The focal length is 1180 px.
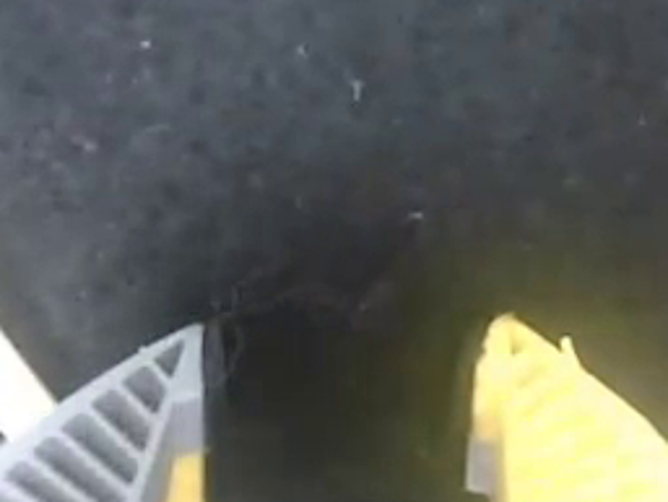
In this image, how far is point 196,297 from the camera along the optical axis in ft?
0.369

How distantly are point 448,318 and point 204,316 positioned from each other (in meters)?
0.024

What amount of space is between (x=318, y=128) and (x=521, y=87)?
0.018 meters

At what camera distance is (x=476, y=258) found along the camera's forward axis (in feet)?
0.369

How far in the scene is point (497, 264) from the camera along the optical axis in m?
0.113

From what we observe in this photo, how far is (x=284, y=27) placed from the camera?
0.328 ft

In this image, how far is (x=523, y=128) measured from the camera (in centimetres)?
10.6

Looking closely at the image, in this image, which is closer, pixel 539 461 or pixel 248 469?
pixel 539 461

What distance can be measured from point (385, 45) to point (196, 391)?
34 millimetres

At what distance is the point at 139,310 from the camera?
113mm

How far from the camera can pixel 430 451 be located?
0.123 m

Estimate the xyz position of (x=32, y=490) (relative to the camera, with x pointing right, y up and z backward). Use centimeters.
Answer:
(-2.4, -1.9, -9.6)

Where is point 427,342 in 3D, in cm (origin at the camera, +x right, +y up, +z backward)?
(0.9, -0.9, -11.7)

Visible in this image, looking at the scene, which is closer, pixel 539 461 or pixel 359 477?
pixel 539 461

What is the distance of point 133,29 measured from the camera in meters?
0.099

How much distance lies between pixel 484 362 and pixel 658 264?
0.019 m

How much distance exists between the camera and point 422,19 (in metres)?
0.100

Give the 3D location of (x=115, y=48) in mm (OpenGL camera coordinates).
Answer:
(-19, 17, -100)
